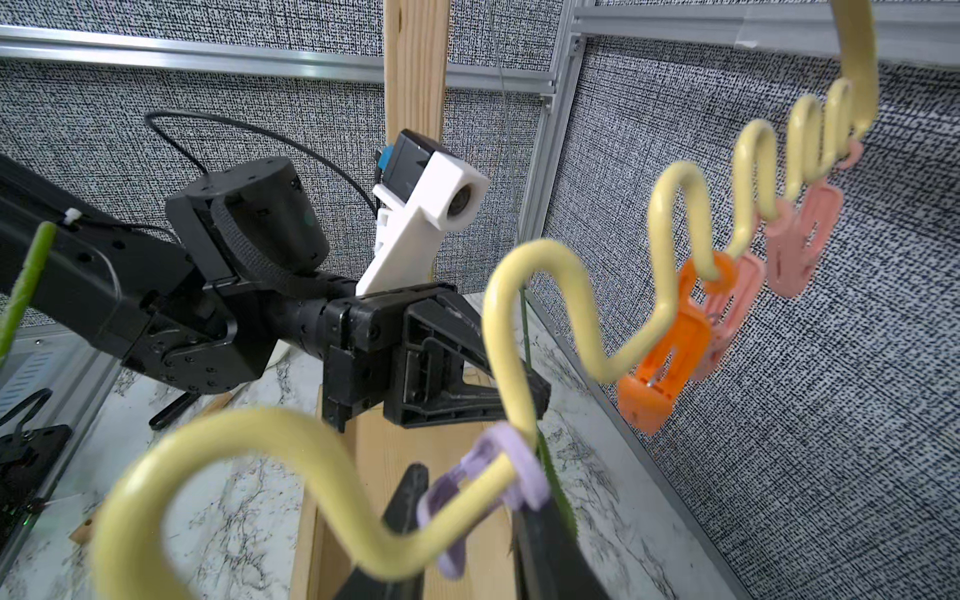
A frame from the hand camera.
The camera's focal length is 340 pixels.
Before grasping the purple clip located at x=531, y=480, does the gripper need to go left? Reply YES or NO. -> NO
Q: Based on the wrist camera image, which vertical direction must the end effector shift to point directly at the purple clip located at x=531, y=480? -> up
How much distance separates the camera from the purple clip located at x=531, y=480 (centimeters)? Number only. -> 6.8
